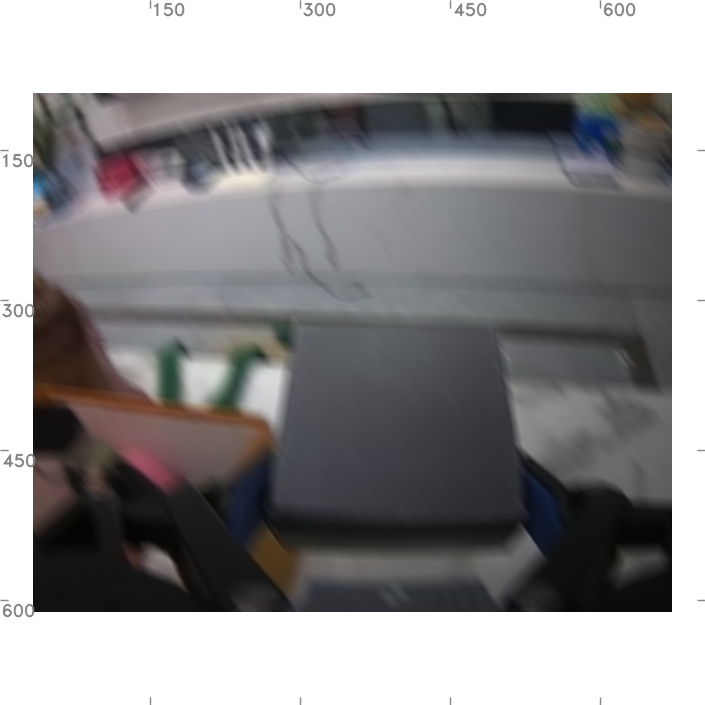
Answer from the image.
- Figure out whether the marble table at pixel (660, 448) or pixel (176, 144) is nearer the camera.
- the marble table at pixel (660, 448)
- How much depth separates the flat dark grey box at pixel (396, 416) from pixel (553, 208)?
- 0.995 m
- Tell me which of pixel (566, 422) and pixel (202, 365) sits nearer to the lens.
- pixel (566, 422)
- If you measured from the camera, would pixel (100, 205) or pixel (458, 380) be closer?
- pixel (458, 380)
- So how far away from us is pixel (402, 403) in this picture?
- 0.129 m
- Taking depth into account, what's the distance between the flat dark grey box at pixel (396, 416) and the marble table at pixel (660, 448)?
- 0.331 m
